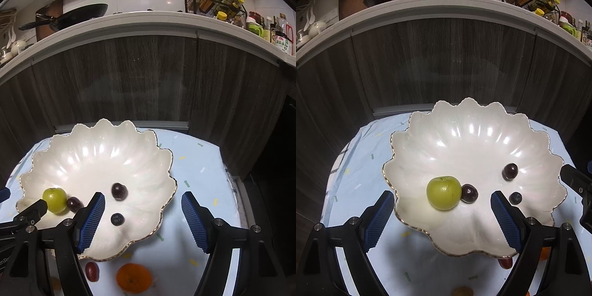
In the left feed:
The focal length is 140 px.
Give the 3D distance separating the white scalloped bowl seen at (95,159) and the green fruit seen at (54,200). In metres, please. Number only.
0.134
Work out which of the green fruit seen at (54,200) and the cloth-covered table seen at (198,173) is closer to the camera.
green fruit
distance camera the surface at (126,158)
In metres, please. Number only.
0.286
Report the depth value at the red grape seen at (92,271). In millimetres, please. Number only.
127
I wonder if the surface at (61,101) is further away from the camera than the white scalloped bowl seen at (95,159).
Yes.
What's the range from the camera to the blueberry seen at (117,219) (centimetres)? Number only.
18.9
